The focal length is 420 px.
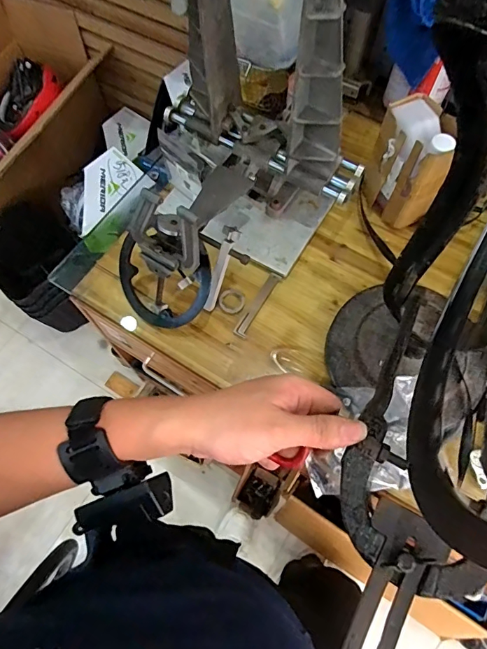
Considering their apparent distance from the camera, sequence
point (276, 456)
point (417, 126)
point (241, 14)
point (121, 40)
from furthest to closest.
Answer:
point (121, 40) > point (241, 14) > point (417, 126) > point (276, 456)

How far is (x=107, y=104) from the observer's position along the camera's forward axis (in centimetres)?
159.8

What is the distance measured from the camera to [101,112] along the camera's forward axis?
159.4 centimetres

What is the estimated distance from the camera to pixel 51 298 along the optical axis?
4.435ft

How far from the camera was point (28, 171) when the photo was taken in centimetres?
134.4

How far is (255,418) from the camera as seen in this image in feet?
0.922

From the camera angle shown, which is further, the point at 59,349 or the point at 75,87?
the point at 59,349

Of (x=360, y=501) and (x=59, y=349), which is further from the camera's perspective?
(x=59, y=349)

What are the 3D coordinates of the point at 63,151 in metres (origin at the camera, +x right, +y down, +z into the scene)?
(-0.628, -0.604, 1.456)

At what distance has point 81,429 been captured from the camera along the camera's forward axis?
28.8 centimetres

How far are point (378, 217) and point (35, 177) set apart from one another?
1137 mm

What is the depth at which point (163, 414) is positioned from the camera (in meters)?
0.293

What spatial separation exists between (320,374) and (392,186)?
36.1 cm

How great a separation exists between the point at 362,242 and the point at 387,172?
128 mm

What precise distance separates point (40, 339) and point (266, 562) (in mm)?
1133

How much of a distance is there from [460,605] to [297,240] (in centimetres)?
75.5

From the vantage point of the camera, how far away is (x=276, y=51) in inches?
30.59

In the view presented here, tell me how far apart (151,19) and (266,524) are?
5.375 ft

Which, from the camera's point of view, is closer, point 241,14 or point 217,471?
point 241,14

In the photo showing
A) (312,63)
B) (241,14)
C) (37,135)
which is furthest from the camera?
(37,135)

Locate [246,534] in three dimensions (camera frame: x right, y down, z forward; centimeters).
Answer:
(0.9, 63.0, 125.2)

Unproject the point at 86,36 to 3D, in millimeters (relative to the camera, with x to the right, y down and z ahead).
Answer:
(-571, -1047, 1520)

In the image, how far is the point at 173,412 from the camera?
29.3 cm
